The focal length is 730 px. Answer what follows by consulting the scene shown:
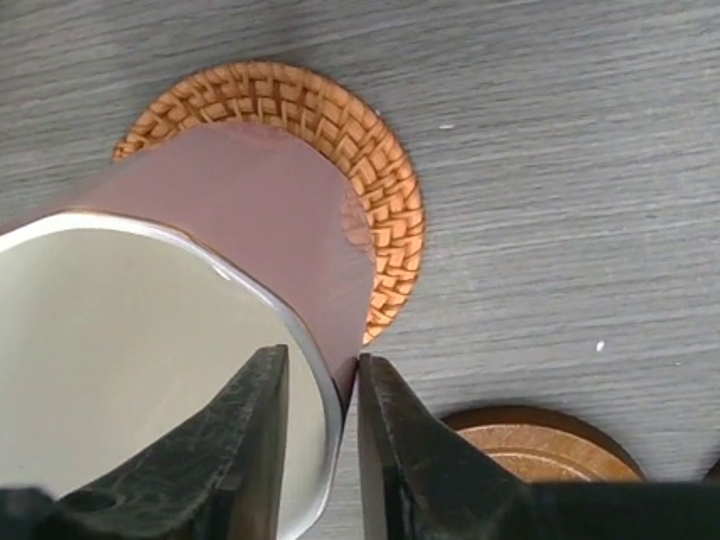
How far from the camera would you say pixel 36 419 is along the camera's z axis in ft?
0.519

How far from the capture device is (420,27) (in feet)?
0.715

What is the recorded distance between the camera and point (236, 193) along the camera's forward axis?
0.146 meters

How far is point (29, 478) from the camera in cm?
15.3

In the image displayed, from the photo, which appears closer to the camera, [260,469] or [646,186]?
[260,469]

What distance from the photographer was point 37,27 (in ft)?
0.757

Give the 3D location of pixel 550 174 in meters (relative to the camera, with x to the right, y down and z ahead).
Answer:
(0.059, -0.029, 0.230)

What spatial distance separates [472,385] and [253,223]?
0.478 ft

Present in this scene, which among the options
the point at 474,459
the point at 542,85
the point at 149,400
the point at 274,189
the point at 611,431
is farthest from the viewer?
the point at 611,431

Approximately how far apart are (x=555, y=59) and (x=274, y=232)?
0.120 m

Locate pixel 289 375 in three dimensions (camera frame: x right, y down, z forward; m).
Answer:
(-0.014, 0.021, 0.144)

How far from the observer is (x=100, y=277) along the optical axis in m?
0.178

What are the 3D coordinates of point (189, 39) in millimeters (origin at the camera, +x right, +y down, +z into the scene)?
(-53, -72, 227)

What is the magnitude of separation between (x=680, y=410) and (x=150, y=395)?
0.589 ft

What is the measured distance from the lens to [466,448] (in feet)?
0.312

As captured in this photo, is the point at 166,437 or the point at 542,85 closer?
the point at 166,437

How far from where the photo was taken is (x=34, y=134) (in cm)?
24.4

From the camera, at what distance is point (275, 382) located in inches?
4.90

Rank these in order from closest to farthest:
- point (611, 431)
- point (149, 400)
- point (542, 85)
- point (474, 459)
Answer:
point (474, 459) → point (149, 400) → point (542, 85) → point (611, 431)

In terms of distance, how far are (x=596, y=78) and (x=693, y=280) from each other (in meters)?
0.073

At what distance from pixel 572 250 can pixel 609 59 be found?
0.059 meters

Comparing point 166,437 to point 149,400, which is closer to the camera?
point 166,437
